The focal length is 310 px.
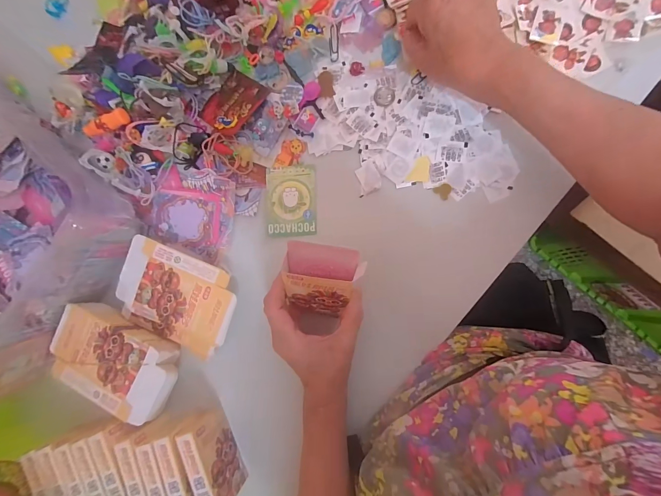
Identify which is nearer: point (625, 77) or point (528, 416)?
point (528, 416)

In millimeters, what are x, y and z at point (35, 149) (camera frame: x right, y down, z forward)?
(-370, -123, 386)

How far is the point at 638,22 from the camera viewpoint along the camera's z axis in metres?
0.317

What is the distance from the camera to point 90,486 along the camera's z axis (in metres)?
0.327

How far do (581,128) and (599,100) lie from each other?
26 millimetres

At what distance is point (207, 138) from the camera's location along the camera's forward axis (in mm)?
384

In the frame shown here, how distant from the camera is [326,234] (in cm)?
36.8

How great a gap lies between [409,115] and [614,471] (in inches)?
13.22

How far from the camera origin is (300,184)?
376 mm

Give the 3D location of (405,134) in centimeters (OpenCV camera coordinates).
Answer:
(8.6, -13.0, 35.4)

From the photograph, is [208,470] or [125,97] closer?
[208,470]

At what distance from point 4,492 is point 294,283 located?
394mm

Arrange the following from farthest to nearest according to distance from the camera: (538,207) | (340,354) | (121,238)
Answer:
(121,238), (538,207), (340,354)

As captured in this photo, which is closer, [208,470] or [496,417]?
[496,417]

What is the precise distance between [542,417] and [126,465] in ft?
1.281

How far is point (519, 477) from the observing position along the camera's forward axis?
0.190m

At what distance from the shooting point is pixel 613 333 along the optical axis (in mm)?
888

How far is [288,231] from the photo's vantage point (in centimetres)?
37.5

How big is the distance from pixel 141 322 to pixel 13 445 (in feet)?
1.192

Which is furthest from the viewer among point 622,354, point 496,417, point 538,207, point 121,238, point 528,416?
point 622,354

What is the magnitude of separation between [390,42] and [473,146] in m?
0.160

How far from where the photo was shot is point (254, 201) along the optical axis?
0.385 metres

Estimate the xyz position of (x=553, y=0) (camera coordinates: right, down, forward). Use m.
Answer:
(0.237, -0.263, 0.328)
